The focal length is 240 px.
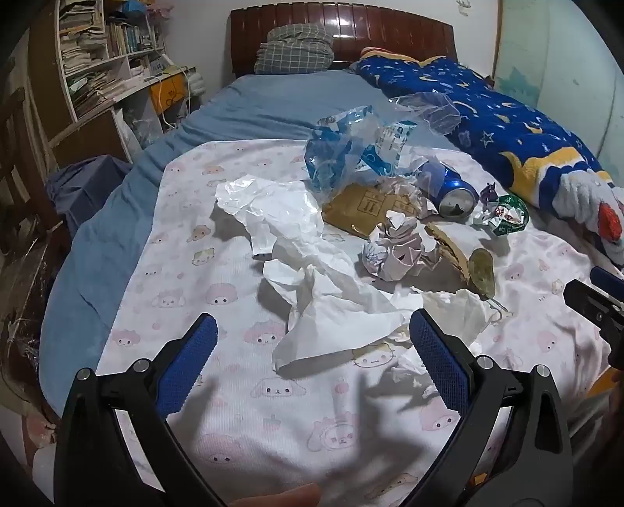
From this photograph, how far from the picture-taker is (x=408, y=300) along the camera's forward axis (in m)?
0.168

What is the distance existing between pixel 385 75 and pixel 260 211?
101.5 centimetres

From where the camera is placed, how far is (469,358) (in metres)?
0.065

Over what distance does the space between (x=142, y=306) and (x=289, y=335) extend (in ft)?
0.572

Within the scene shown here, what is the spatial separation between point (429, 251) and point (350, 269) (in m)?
0.078

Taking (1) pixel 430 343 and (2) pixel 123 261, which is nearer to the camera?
(1) pixel 430 343

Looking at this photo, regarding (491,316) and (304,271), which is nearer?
(491,316)

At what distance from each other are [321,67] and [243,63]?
0.614 m

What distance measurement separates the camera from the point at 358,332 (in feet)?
0.489

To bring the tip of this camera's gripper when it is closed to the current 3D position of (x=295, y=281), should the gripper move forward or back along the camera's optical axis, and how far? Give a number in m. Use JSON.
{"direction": "forward", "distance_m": 0.059}

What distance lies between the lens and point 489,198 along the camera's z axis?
0.307 metres

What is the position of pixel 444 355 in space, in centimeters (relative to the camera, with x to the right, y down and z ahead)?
(4.9, 3.9, 7.3)

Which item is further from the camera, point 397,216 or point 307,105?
point 307,105

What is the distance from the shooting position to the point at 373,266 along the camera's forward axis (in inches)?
8.62

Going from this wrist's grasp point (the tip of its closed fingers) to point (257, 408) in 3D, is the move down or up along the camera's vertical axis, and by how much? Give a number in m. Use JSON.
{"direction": "down", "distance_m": 0.072}

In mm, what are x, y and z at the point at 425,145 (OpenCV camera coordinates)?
(261, -241, 469)

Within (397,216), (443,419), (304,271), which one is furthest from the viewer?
(397,216)

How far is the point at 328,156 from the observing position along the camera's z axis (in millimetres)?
264

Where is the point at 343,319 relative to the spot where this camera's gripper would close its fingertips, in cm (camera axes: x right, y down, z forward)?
(2.1, 1.1, 2.1)

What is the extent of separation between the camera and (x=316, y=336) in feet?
0.463

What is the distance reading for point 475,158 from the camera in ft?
1.396

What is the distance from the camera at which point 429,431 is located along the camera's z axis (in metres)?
0.107

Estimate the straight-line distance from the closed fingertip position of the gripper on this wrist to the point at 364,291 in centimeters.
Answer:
5.1

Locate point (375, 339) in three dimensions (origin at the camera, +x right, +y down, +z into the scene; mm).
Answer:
(43, 59, 148)

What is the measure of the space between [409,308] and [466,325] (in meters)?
0.047

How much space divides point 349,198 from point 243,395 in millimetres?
239

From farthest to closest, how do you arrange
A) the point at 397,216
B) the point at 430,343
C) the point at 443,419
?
the point at 397,216
the point at 443,419
the point at 430,343
